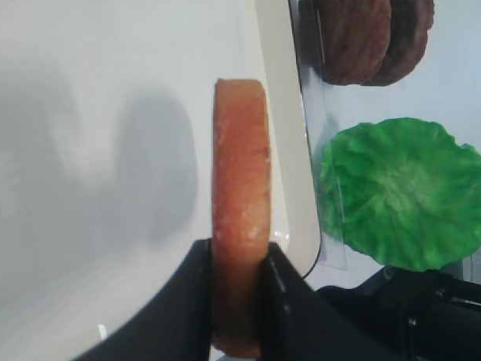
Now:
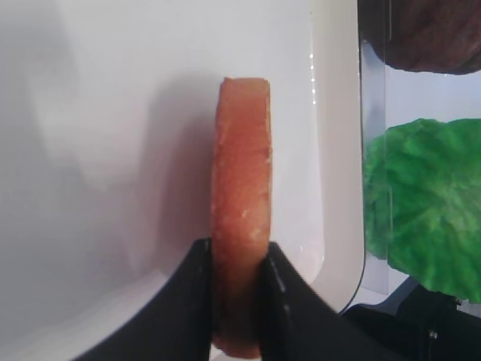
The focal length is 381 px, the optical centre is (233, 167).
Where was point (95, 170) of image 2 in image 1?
[98, 157]
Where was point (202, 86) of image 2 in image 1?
[174, 101]
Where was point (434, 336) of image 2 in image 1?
[413, 323]
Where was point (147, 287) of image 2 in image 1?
[138, 244]
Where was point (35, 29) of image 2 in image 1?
[58, 67]
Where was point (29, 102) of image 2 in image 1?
[54, 112]
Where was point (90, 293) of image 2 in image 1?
[96, 243]
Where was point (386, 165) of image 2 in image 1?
[338, 162]
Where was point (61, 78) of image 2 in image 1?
[74, 97]
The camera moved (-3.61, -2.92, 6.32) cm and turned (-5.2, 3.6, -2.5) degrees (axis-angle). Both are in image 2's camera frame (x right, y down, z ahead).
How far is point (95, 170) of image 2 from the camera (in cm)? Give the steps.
Same point in image 1: (98, 157)
Lens distortion: small
Corrected for the turn = (98, 157) rotated by (5.2, -3.6, 2.5) degrees = (71, 115)
Shift in y = 115 - 170 = -55 px
Pixels from centre = 115 - 167 = -52 px
Depth = (focal length * move down - pixels from centre * move ahead) / shift = (381 * (-2.92) - (-52) * 6.32) / (-55) = (-1112.52 - (-328.64)) / (-55) = -783.88 / (-55) = 14.3 cm
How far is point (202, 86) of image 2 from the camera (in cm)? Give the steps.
Same point in image 1: (174, 101)
Lens distortion: small
Corrected for the turn = (174, 101) rotated by (5.2, -3.6, 2.5) degrees = (152, 61)
Shift in x = 152 - 202 = -50 px
Pixels from centre = 152 - 233 = -81 px
Depth = (focal length * move right - pixels from centre * move ahead) / shift = (381 * (-3.61) - (-81) * 6.32) / (-50) = (-1375.41 - (-511.92)) / (-50) = -863.49 / (-50) = 17.3 cm
